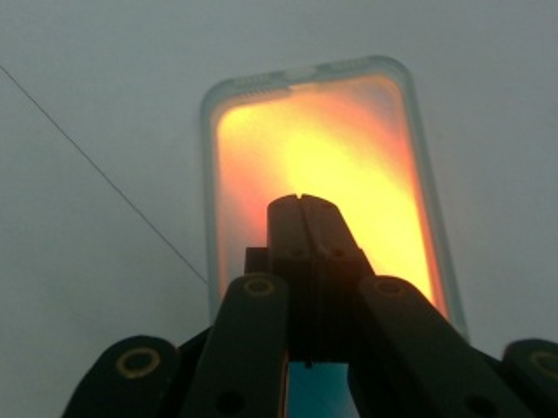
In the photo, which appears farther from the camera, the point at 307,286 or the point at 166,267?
the point at 166,267

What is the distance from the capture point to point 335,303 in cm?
7.7

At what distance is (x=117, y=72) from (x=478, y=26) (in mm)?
141

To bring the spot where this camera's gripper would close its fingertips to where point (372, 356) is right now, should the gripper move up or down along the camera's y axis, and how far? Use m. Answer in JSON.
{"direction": "down", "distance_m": 0.019}

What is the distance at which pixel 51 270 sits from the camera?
0.134 metres

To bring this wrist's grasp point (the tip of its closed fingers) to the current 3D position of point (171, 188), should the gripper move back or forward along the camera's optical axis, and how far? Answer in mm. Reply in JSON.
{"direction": "forward", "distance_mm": 25}

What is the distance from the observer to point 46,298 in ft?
0.431

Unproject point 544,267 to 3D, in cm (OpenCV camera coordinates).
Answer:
(8.2, 1.8, 11.9)

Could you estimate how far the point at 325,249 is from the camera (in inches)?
3.11

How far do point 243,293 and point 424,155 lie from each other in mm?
91

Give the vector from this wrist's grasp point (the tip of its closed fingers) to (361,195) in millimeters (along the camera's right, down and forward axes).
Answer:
(24, -11, 17)

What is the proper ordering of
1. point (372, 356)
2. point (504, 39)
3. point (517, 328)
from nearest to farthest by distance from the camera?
point (372, 356) < point (517, 328) < point (504, 39)

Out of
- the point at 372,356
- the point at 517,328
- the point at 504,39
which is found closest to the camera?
the point at 372,356

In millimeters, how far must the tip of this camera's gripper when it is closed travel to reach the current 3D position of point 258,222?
22

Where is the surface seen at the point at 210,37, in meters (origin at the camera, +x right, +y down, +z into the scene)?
(-0.028, -0.070, 0.153)

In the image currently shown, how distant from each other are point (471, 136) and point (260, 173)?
7.3 cm

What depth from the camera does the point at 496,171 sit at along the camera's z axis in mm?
128

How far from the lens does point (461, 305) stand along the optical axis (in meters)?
0.118

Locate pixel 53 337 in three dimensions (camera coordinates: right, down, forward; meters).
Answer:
(-0.078, 0.045, 0.128)

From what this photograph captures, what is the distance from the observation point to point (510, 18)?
0.142 meters

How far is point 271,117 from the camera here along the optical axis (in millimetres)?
140

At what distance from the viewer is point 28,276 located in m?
0.134

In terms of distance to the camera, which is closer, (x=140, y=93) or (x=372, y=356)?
(x=372, y=356)

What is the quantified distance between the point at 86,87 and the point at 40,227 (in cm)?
5.9

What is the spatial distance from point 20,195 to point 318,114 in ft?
0.390

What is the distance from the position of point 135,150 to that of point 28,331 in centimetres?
7.5

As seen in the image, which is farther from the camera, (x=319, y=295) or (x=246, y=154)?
(x=246, y=154)
